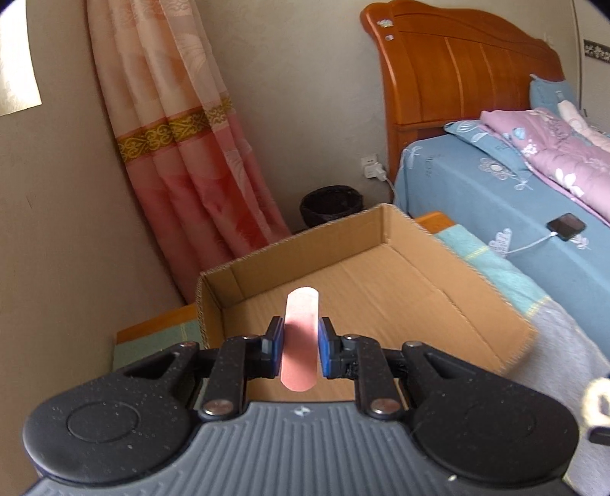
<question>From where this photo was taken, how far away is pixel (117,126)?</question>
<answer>0.502 m from the camera.</answer>
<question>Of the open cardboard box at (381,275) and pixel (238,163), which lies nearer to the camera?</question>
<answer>The open cardboard box at (381,275) is the nearer one.</answer>
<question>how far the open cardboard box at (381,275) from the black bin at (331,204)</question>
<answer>Straight line: 0.882 m.</answer>
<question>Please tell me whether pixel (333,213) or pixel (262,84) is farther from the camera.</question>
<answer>It would be pixel (333,213).</answer>
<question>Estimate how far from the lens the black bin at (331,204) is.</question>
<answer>1.185 m or so.</answer>
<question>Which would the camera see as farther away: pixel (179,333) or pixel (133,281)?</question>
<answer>Probably pixel (133,281).</answer>
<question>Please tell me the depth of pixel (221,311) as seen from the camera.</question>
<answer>0.331 m or so.</answer>
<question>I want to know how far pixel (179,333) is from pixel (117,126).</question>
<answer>Approximately 0.511 m.</answer>
